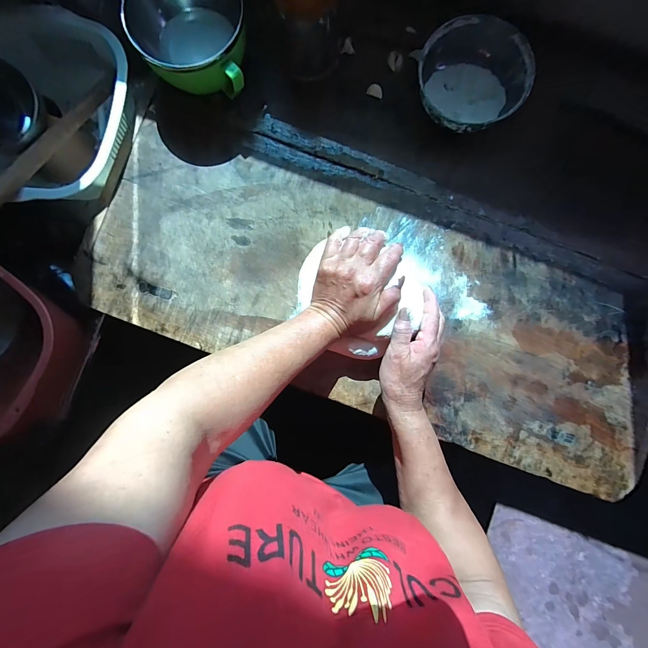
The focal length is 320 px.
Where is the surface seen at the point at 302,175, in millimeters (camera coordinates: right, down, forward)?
(-31, -210, 450)

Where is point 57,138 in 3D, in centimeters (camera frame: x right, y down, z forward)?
(-37.3, -25.9, 44.0)

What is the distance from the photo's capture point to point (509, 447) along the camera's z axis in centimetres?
43.2

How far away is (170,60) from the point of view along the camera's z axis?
0.437 meters

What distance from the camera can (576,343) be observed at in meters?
0.444

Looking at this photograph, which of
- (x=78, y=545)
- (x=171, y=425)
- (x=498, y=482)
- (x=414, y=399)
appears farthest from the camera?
(x=498, y=482)

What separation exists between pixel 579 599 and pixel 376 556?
3.982ft

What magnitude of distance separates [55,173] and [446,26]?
2.056ft

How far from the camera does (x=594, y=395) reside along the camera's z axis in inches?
17.18

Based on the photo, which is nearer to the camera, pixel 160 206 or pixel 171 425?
pixel 171 425

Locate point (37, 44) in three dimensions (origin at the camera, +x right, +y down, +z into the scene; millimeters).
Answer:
(-424, -413, 466)

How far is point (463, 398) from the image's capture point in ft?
1.422

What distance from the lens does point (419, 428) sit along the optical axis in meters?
0.348

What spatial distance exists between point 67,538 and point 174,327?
33.3cm

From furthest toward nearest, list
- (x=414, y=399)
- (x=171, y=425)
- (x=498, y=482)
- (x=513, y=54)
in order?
(x=498, y=482)
(x=513, y=54)
(x=414, y=399)
(x=171, y=425)

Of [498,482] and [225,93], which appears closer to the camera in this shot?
[225,93]

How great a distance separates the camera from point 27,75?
18.83 inches

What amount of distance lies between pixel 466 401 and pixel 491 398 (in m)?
0.034

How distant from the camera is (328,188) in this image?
45.1 centimetres

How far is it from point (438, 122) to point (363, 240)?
0.222 m

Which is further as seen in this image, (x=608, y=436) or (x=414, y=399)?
(x=608, y=436)

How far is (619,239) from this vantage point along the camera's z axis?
533mm

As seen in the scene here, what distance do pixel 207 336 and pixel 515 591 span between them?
119.6 cm
